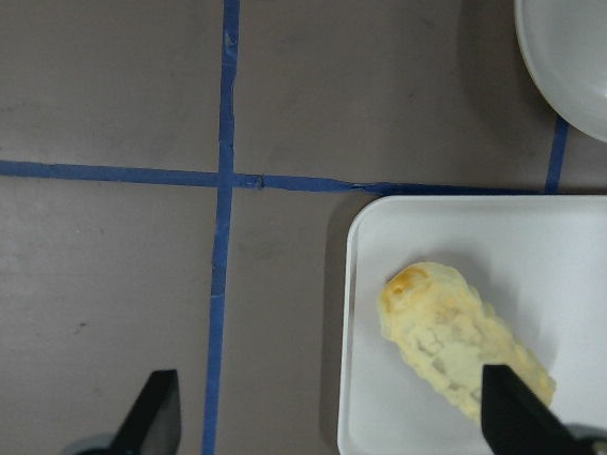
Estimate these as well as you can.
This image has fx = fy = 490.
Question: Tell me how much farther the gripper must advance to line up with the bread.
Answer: 6.6 inches

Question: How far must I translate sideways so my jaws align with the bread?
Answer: right 3.6 inches

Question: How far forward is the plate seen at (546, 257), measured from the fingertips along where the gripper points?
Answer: 8.4 inches

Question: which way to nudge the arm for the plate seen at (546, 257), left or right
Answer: right

